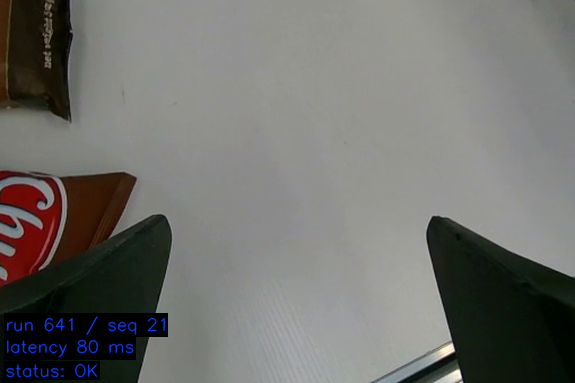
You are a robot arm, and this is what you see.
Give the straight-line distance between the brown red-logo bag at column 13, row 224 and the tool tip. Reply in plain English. Straight-line range from the fingertips to the brown red-logo bag at column 13, row 224: 0.238m.
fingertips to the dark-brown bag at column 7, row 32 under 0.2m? No.
